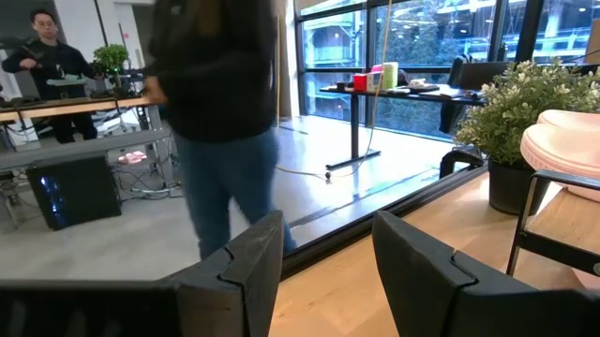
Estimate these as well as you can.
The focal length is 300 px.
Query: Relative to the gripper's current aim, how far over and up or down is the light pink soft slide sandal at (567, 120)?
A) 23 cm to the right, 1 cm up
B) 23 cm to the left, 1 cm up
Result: A
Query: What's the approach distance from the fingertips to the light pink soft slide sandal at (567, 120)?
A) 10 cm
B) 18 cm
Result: B
